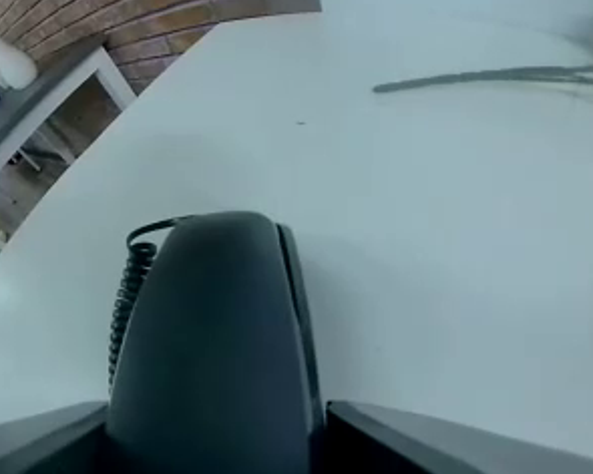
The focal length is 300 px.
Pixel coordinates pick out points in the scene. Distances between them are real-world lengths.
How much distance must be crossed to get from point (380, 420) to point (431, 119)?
15.7cm

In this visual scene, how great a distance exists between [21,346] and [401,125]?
27.4 cm

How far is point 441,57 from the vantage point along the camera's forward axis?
20.2 cm

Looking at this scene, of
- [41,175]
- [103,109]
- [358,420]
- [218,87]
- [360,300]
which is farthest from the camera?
[41,175]

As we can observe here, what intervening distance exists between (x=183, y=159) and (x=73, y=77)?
2.524 ft

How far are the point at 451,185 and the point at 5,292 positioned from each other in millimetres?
308

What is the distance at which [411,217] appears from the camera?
13.8cm

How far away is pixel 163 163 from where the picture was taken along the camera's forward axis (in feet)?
0.66

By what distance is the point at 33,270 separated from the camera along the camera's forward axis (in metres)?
0.17

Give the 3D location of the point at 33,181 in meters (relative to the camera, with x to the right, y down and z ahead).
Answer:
(-2.131, -0.504, 1.898)

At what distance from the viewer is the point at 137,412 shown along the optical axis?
6.6 cm

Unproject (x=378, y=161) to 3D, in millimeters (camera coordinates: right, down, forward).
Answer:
(44, -39, 159)

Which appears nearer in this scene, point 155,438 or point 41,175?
point 155,438

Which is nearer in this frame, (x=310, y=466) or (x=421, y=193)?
(x=310, y=466)

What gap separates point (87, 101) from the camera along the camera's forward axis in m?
0.95

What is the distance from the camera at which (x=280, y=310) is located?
3.47 inches

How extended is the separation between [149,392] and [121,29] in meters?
0.91

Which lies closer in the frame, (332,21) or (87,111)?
(332,21)

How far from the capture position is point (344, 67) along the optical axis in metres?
0.22

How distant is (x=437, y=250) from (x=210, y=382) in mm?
104

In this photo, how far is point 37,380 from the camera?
0.405 ft

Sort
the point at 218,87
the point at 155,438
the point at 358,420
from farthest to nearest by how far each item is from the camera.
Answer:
the point at 218,87
the point at 358,420
the point at 155,438

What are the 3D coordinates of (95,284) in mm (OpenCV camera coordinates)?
(-119, 28, 153)
